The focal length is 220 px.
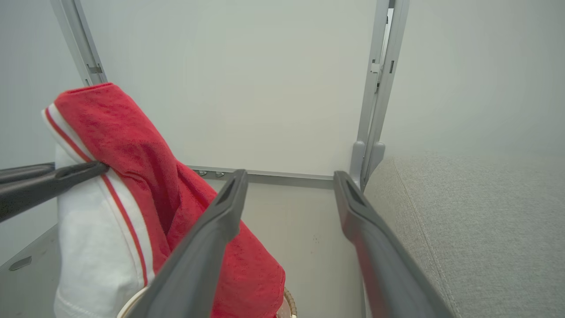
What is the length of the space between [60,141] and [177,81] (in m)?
0.716

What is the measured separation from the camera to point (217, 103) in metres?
0.790

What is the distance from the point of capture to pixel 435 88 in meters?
0.634

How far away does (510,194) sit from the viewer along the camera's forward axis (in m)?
0.307

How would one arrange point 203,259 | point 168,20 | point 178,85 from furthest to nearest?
point 178,85, point 168,20, point 203,259

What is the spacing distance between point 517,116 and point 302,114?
25.67 inches

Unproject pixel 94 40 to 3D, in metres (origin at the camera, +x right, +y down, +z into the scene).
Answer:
(-0.669, -0.427, 0.752)

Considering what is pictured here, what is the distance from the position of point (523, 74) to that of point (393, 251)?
85.5 cm

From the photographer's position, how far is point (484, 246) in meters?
0.247

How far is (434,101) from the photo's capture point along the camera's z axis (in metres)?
0.653

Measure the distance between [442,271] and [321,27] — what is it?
633 mm

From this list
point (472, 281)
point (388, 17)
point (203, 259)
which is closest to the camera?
point (203, 259)

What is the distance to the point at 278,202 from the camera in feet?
2.760

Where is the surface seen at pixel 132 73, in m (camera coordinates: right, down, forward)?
(-0.549, -0.316, 0.790)

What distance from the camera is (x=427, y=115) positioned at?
2.217 feet

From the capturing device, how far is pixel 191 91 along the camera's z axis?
785 millimetres

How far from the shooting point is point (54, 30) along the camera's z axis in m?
0.610

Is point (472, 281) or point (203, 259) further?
point (472, 281)

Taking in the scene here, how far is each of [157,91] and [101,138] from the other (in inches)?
30.50

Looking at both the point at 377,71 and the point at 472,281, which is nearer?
the point at 472,281

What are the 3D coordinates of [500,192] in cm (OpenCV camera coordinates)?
(32.8, 5.0, 31.3)

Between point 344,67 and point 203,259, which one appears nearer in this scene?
point 203,259

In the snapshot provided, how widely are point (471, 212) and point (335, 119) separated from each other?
501 millimetres
